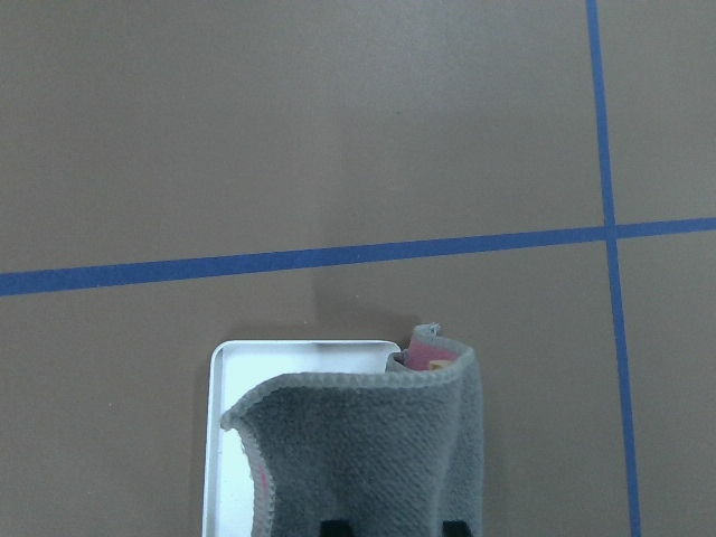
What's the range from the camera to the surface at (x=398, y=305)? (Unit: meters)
approximately 0.305 meters
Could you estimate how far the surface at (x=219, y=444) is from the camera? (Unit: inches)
approximately 10.4 inches
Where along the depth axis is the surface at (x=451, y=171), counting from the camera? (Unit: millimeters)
approximately 321 millimeters
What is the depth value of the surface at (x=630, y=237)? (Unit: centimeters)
approximately 38.0 centimeters
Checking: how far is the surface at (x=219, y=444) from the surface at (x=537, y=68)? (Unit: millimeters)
approximately 306 millimeters
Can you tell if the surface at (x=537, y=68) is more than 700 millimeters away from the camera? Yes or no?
no
